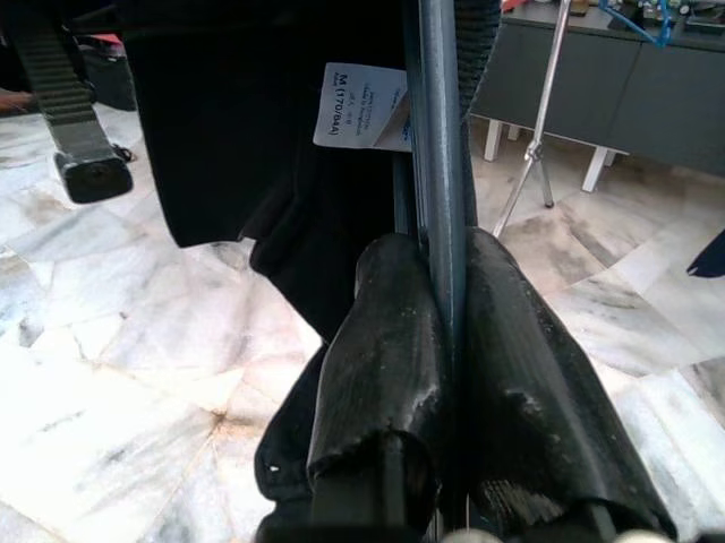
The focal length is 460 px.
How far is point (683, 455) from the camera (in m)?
0.907
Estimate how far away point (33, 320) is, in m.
1.202
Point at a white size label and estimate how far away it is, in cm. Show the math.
Position in the image: (363, 106)
Opposite edges: (362, 148), (367, 66)
Apparent size = sqrt((367 - 362)**2 + (148 - 66)**2) = 82 px
Actual size ~ 2.1 cm
Distance = focal length * actual size / apparent size = 460 * 2.1 / 82 = 11.8 cm
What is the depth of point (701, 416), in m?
0.969
